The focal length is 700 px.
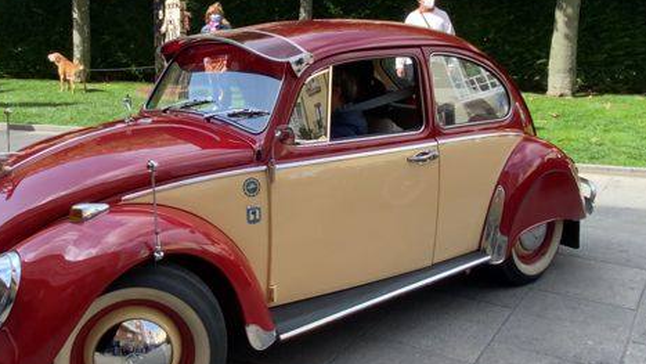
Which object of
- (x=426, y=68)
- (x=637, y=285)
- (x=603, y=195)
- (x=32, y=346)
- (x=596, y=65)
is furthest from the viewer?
(x=596, y=65)

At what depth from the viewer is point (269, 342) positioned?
118 inches

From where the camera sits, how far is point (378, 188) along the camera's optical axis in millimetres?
3606

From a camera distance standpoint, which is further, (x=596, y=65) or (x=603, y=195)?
(x=596, y=65)

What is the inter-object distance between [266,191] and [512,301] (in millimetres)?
2024

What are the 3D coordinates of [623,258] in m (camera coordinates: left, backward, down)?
(-2.13, -5.37, 0.53)

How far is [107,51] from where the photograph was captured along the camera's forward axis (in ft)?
57.5

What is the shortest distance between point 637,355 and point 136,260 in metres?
2.67

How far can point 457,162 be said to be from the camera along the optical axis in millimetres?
4005

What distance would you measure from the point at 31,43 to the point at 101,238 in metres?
17.0

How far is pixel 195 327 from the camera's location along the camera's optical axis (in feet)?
9.35

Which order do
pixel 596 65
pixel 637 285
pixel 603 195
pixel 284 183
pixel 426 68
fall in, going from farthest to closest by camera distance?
1. pixel 596 65
2. pixel 603 195
3. pixel 637 285
4. pixel 426 68
5. pixel 284 183

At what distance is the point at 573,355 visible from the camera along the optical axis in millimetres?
3807

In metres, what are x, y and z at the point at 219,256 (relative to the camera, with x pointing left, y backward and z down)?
(0.43, -2.85, 0.30)

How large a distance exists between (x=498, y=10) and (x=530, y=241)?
11.8 metres

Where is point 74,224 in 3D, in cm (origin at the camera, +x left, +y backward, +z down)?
(96, -264, 17)

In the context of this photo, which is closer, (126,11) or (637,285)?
(637,285)

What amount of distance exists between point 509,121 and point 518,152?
0.20 metres

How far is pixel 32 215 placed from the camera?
2701mm

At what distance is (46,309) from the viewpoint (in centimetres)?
245

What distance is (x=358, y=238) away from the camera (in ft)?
11.7

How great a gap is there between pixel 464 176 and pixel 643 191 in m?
4.02

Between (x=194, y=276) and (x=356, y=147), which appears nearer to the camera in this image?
(x=194, y=276)
